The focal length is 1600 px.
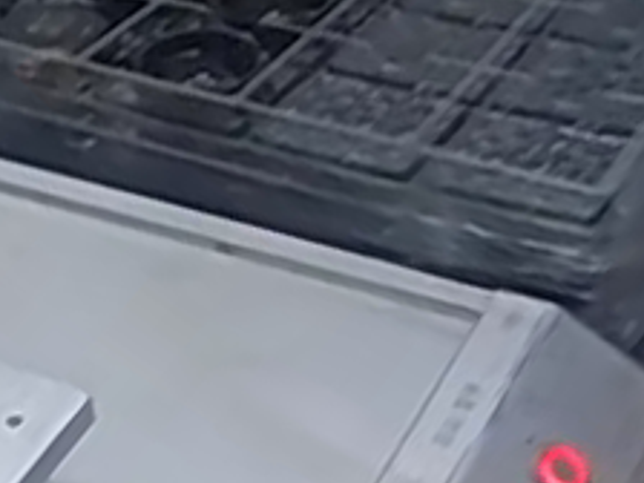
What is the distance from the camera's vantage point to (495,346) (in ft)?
1.676

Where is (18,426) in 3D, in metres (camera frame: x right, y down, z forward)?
(-0.086, 0.053, 0.453)

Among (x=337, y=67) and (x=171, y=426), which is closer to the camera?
(x=171, y=426)

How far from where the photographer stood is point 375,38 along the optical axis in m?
0.609

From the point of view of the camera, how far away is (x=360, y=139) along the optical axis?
1.835 ft

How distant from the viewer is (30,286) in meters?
0.558

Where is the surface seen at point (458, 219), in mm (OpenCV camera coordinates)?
(45, -7, 533)

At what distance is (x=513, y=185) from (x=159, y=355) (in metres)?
0.131

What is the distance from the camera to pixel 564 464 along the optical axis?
19.08 inches

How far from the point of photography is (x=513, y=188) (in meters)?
0.538

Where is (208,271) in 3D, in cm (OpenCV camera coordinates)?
(-3.9, 1.1, 55.5)

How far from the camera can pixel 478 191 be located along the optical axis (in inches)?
21.06

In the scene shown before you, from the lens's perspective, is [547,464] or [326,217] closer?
[547,464]

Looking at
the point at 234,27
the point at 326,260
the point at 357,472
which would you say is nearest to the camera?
the point at 357,472

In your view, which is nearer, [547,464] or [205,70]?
[547,464]

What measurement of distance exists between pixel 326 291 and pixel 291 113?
0.235 ft

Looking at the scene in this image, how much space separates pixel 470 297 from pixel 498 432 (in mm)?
61

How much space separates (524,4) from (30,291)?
0.217 metres

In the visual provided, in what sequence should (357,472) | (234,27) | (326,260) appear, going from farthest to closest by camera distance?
1. (234,27)
2. (326,260)
3. (357,472)

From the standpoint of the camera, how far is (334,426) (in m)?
0.495

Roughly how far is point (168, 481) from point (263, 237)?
0.359 feet

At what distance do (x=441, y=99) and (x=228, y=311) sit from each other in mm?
114

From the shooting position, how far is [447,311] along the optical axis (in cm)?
52.8
